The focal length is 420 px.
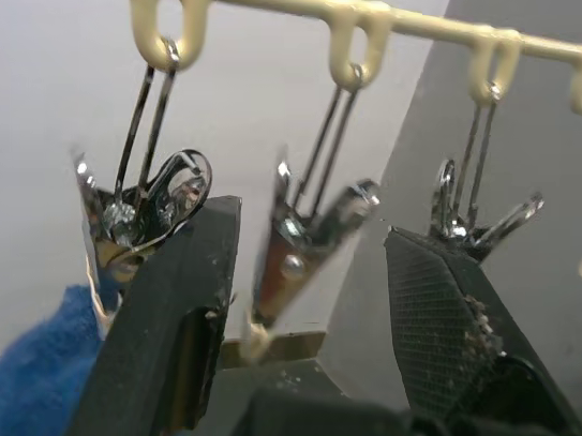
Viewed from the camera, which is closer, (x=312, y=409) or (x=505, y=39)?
(x=312, y=409)

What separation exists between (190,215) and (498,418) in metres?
0.065

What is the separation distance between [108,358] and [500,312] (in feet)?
0.200

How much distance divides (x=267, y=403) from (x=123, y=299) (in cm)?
3.1

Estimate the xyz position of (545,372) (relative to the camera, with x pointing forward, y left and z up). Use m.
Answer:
(0.064, -0.038, -0.023)

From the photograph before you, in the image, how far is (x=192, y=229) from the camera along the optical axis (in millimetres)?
80

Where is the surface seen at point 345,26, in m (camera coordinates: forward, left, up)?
(0.146, -0.019, 0.068)

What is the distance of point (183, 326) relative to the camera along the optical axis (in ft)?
0.205

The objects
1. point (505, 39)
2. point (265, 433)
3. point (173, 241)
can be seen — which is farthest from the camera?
point (505, 39)

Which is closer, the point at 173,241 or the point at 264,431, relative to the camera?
the point at 264,431

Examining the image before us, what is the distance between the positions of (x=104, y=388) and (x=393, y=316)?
6.2 centimetres

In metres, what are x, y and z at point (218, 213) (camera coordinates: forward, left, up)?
(0.086, 0.015, 0.001)

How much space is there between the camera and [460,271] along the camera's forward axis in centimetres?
7.9

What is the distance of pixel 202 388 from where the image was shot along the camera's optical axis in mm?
69

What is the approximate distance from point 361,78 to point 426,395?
0.119m

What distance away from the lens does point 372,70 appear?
158mm

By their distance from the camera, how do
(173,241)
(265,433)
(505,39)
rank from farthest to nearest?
(505,39) > (173,241) > (265,433)

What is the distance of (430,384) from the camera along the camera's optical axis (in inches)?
2.97

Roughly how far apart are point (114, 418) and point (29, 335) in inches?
2.90

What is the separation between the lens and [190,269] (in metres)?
0.070

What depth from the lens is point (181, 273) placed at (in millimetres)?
69

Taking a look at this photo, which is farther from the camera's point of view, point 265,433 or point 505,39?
point 505,39

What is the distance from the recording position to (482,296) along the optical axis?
0.239ft
